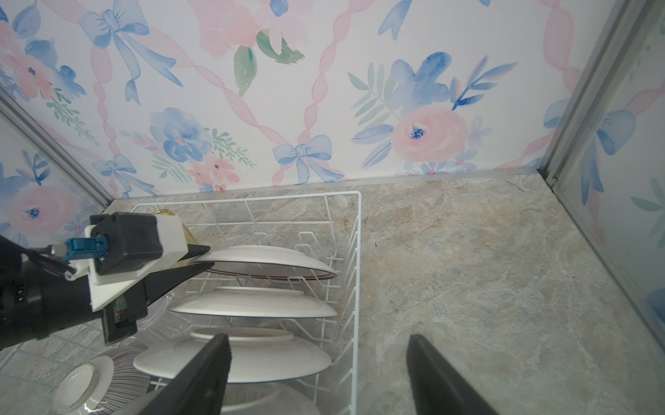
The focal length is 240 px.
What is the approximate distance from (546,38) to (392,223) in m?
0.351

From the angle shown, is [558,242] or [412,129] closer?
[558,242]

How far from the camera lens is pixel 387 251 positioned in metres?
0.430

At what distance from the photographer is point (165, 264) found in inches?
6.79

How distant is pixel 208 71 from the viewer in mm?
469

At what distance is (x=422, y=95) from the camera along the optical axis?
46.2cm

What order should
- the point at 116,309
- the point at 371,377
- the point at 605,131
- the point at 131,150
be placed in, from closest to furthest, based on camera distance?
the point at 116,309 < the point at 371,377 < the point at 605,131 < the point at 131,150

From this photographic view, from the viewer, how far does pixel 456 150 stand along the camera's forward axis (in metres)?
0.527

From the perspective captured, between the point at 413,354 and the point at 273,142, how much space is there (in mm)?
534

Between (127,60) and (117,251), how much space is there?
52.1 centimetres

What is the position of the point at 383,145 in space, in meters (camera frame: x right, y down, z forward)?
(0.107, -0.127, 0.537)

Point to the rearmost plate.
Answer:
(275, 260)

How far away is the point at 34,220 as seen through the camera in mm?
590

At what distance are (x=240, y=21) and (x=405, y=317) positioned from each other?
520mm

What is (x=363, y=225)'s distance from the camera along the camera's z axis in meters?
0.479

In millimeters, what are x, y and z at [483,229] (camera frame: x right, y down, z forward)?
(253, 35, 428)

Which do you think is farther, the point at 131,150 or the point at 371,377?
the point at 131,150

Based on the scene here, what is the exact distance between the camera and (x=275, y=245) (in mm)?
484
